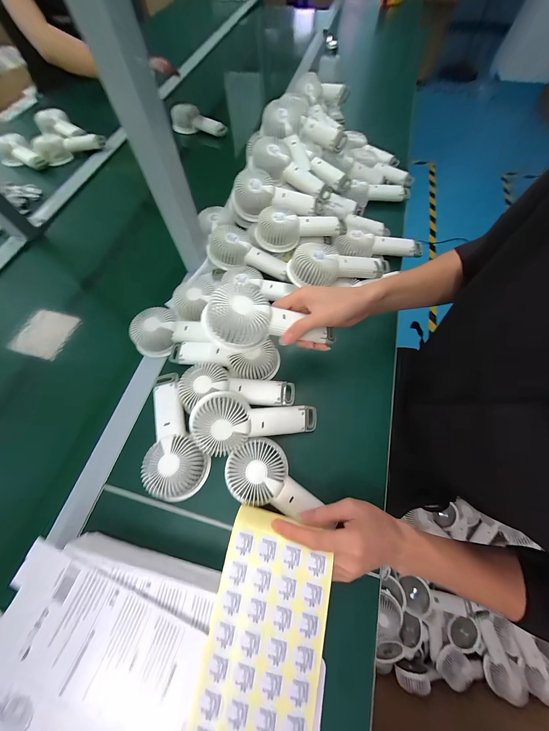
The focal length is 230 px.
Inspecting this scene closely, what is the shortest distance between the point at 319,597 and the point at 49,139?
117.2 centimetres

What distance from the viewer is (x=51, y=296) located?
68.0 cm

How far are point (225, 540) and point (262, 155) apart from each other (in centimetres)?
69.5

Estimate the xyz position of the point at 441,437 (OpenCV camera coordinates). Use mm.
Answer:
(322, 139, 447)

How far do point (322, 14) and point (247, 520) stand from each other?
6.472ft

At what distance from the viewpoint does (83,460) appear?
31.08 inches

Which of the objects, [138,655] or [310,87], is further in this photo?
[310,87]

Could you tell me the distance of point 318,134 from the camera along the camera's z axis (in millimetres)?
533

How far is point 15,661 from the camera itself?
227 mm

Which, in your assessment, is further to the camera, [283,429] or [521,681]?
[521,681]

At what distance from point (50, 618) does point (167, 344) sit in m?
0.346

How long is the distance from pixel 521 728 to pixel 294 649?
2.774 ft

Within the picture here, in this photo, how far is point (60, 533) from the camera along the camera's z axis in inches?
10.81

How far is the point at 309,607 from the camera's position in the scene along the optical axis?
0.759 feet

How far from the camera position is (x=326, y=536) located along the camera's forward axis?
0.808ft

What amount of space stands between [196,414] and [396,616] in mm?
775

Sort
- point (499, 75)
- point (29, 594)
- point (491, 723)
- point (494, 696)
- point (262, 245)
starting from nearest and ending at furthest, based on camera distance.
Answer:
point (29, 594), point (262, 245), point (491, 723), point (494, 696), point (499, 75)

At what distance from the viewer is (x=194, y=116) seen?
68.2cm

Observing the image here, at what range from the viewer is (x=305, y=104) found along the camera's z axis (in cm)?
62.5

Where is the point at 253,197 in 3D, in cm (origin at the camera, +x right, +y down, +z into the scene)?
(-4.0, -32.5, 44.7)

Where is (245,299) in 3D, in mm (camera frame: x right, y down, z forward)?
(-37, -84, 292)

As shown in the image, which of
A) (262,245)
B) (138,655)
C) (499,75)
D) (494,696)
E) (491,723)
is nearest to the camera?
(138,655)

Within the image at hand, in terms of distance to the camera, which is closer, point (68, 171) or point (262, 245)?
point (262, 245)
